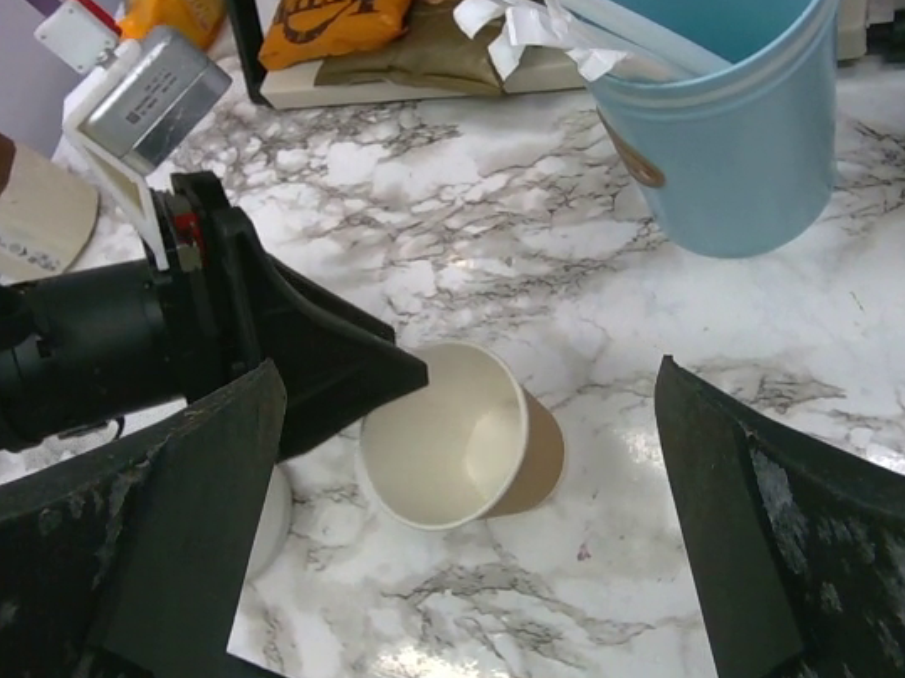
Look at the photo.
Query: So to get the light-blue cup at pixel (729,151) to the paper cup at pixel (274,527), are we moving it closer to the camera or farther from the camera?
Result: Farther
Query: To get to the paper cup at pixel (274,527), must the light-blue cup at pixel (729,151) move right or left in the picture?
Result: Left
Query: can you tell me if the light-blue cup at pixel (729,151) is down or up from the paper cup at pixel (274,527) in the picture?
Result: Up
